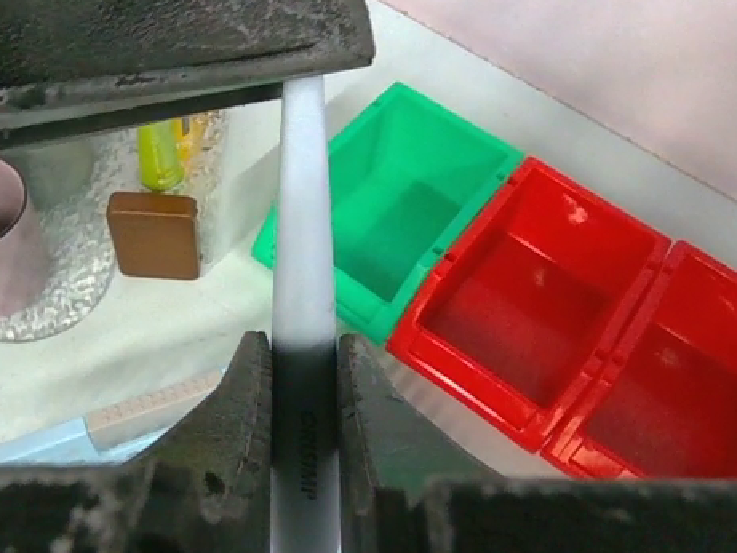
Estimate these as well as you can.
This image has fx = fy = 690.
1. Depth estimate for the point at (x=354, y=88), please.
0.664 metres
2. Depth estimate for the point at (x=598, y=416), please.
0.499 metres
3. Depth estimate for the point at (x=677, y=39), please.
0.607 metres
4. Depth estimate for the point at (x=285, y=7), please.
0.122 metres
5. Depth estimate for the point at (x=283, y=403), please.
0.126 metres
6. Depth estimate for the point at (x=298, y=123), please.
0.137 metres
